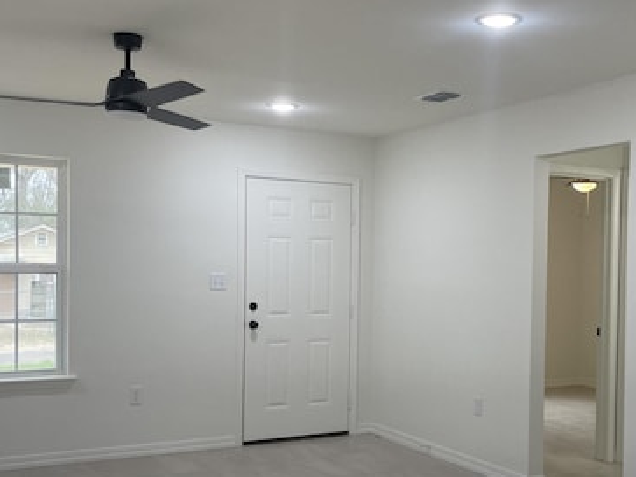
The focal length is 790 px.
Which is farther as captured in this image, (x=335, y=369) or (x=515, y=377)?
(x=335, y=369)

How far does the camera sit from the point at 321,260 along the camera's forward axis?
6.22 metres

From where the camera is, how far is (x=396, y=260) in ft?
20.1

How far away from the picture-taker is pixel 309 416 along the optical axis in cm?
612

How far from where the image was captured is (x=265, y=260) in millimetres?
6019

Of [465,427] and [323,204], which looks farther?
[323,204]

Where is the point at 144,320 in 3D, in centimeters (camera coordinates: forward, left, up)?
(559, 120, -57)

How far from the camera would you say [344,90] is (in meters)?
4.68

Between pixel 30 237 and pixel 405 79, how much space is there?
2741mm

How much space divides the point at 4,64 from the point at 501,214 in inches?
117

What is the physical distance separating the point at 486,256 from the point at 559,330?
426cm

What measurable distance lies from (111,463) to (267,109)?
8.46 feet

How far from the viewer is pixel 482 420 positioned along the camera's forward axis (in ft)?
16.6

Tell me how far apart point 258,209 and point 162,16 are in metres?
2.67

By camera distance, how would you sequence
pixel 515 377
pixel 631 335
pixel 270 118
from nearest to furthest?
pixel 631 335 < pixel 515 377 < pixel 270 118

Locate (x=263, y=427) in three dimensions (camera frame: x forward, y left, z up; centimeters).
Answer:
(595, 41, -143)

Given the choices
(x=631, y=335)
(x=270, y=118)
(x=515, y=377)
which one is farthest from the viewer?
(x=270, y=118)

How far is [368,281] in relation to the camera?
639cm

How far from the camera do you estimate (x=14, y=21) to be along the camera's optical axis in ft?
11.8

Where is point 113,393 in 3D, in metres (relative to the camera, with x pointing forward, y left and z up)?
(5.49, 1.40, -1.07)

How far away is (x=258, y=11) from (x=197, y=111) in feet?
7.15

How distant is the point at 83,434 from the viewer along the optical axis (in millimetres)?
5396

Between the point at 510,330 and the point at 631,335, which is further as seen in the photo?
the point at 510,330
